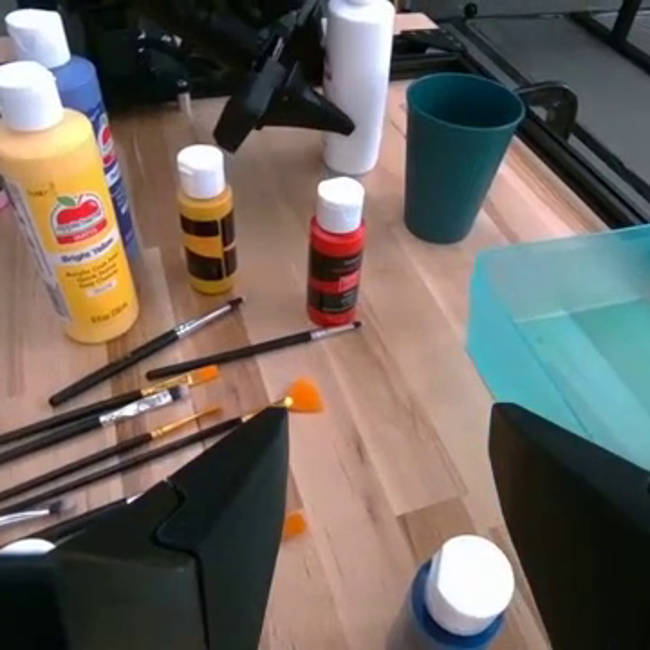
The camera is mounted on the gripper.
To line the gripper up with the yellow bottle at pixel 40,141 in its own frame, it must move 4.0 cm up.
In the pointing direction, the distance still to close between the jaws and the yellow bottle at pixel 40,141 is 18.9 cm.
Moving straight along its axis, the tool tip reaches the level of the blue bottle at pixel 37,35 after 24.1 cm.
Looking through the camera, the red bottle at pixel 338,224 is about 33.3 cm away.
In the left-right direction, the yellow bottle at pixel 40,141 is displaced from the claw by 15.4 cm left.
To aim the arm at the blue bottle at pixel 37,35, jog it 17.2 cm left and 9.1 cm up.
To grasp the red bottle at pixel 338,224, the jaws have to slide left.
